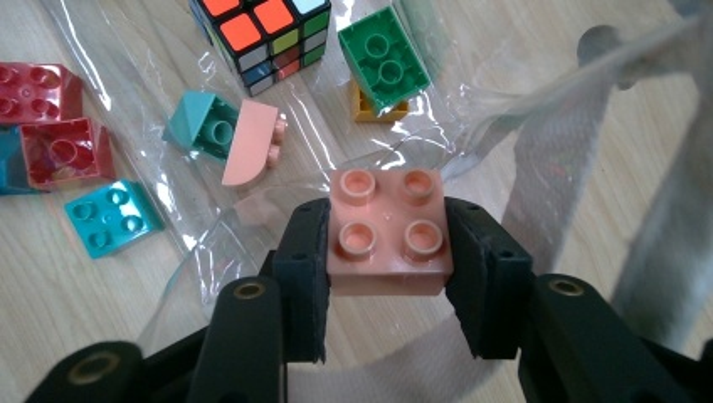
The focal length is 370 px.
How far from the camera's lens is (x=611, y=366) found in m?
0.049

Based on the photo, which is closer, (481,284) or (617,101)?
(481,284)

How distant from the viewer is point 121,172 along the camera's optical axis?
208 millimetres

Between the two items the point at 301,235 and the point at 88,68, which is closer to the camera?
the point at 301,235

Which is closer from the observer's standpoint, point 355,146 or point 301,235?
point 301,235

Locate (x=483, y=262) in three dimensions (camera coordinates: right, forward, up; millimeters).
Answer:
(26, 74, -12)

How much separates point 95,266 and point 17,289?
0.038 m

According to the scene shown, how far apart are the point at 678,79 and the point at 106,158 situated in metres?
0.412

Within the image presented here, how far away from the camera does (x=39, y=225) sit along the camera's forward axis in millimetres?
199

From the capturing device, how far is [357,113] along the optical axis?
22.2 cm

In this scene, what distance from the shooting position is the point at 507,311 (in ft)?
0.240

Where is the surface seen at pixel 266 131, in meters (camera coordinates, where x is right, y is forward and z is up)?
(-0.047, 0.195, 0.038)

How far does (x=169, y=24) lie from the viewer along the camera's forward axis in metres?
0.218

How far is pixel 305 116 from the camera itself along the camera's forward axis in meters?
0.231

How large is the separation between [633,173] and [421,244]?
27.1 cm

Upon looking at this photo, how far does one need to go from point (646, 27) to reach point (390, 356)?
321mm

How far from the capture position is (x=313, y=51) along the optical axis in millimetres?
215

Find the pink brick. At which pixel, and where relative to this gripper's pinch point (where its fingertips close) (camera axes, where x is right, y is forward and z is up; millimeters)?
(387, 230), offset (-1, -16, 1)
